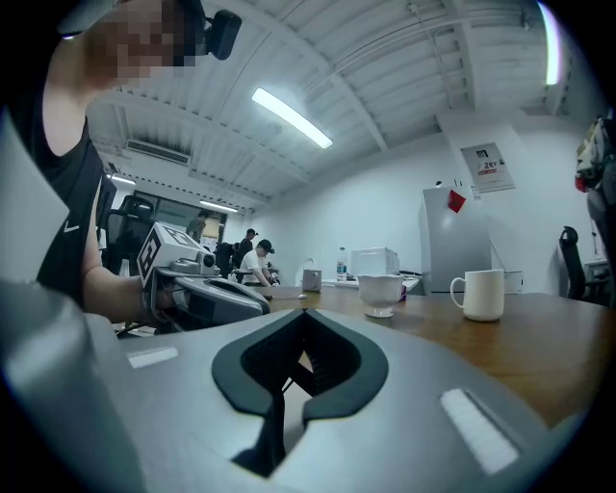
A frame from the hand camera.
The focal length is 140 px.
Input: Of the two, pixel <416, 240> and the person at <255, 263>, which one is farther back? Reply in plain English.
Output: Comparing pixel <416, 240> with the person at <255, 263>, the object at greater depth is the person at <255, 263>.
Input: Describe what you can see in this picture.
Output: A wide-angle view past dark gripper jaws shows a white mug and a white bowl-like cup on a table, with a person on the left holding a device and other people in the background.
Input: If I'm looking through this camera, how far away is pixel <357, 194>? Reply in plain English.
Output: From where the picture was taken, pixel <357, 194> is about 2.24 m away.
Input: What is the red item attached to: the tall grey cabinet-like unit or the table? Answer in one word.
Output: Unit
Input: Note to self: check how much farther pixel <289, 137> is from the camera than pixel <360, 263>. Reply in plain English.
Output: Relative to the camera, pixel <289, 137> is deeper than pixel <360, 263> by 1.00 m.
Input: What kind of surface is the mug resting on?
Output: A brown wooden-looking tabletop
